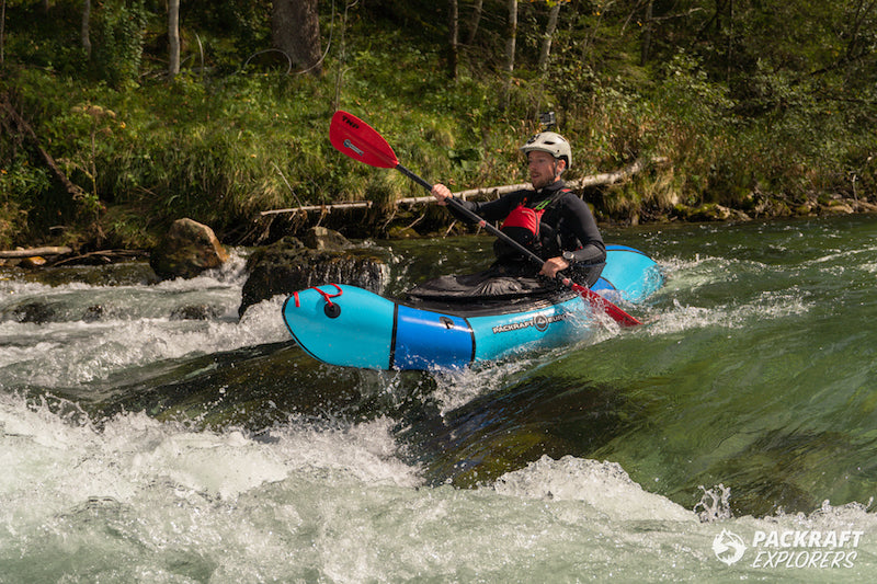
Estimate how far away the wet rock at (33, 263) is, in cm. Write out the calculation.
Edge pixels: (19, 264), (47, 260)
Real size ~ 27.6 cm
Size in pixels = sqrt((47 - 19)**2 + (264 - 260)**2) = 28 px
Focal length ~ 690 px
Depth = focal length * real size / size in pixels = 690 * 27.6 / 28 = 680.1 cm
